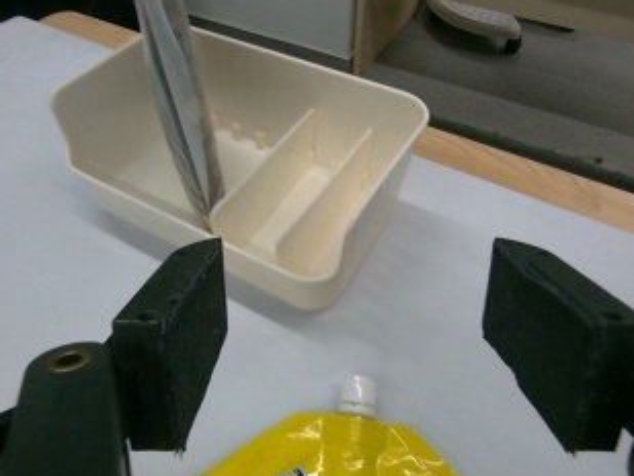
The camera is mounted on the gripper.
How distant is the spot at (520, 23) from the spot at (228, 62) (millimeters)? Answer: 1825
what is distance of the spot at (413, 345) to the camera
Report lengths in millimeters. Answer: 281
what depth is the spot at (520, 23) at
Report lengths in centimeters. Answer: 177.8
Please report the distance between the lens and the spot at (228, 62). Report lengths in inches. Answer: 14.0
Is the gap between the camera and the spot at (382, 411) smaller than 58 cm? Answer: Yes.
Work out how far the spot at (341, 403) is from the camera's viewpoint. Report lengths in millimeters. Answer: 244
